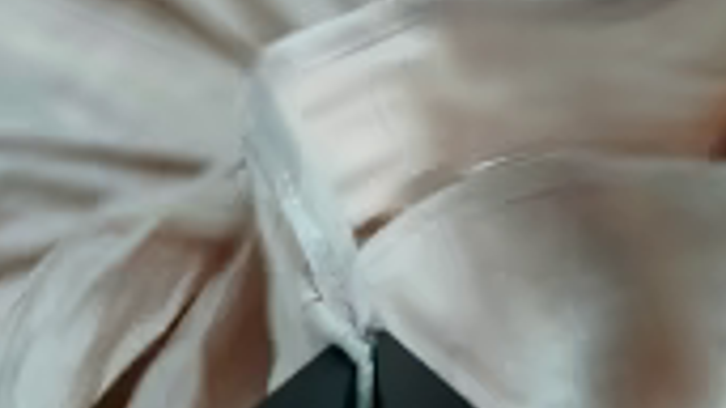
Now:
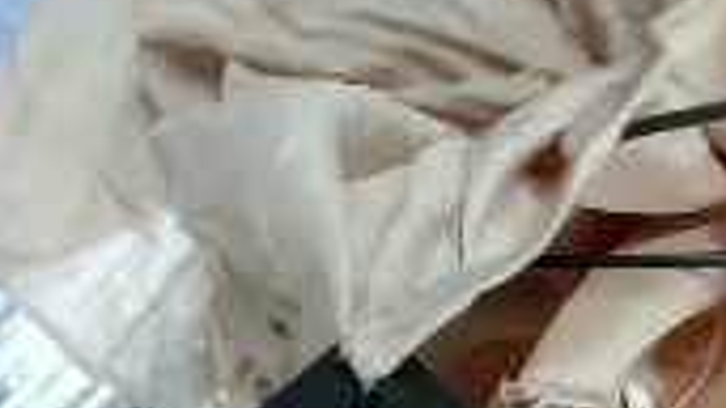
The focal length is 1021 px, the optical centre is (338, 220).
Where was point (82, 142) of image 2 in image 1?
out of view
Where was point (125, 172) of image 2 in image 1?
out of view
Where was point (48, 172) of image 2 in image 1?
out of view
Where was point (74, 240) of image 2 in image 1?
out of view
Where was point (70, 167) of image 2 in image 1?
out of view
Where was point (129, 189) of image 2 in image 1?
out of view
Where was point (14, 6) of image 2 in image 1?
out of view
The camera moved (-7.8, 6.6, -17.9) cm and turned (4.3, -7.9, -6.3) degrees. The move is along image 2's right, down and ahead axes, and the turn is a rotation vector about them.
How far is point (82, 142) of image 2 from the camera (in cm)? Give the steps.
Same point in image 1: out of view, so can't triangulate
Depth by eye ≈ 52.5 cm
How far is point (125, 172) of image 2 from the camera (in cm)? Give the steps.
Same point in image 1: out of view, so can't triangulate
Depth by eye ≈ 52.3 cm
